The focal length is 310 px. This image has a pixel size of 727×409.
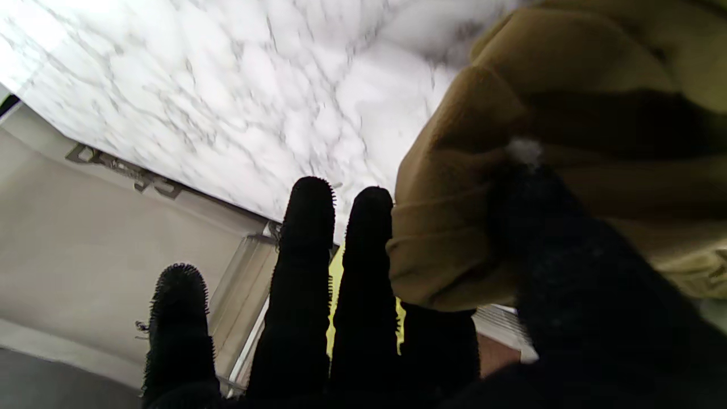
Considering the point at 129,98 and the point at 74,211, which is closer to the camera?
the point at 129,98

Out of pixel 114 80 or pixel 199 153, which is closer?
pixel 114 80

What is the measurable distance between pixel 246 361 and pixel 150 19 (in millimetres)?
495

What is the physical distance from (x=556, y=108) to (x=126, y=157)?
653 mm

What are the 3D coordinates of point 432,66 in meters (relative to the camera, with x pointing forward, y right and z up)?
(0.175, 0.044, 0.080)

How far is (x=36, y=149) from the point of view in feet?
1.74

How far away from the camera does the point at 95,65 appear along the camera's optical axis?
0.30 metres

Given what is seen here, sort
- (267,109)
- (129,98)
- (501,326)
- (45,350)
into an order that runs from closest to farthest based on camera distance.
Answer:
1. (267,109)
2. (129,98)
3. (45,350)
4. (501,326)

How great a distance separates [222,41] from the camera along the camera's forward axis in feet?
0.70

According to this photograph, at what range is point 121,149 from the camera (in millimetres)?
516

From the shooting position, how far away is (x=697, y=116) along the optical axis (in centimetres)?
8.9

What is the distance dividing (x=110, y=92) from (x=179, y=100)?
0.11m

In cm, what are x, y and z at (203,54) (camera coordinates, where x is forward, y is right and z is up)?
(23.2, -11.3, 11.6)

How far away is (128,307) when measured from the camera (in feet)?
1.64

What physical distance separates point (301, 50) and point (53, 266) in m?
0.57

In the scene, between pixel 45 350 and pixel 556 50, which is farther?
pixel 45 350

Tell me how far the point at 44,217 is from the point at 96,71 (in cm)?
35.3

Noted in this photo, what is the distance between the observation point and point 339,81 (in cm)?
21.0

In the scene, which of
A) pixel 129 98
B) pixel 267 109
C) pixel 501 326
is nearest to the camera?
pixel 267 109

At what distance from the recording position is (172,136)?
1.300ft

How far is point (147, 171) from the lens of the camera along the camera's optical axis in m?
0.57

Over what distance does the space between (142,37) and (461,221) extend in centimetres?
28.3

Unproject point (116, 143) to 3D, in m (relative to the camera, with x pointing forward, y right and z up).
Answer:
(0.494, -0.382, 0.105)
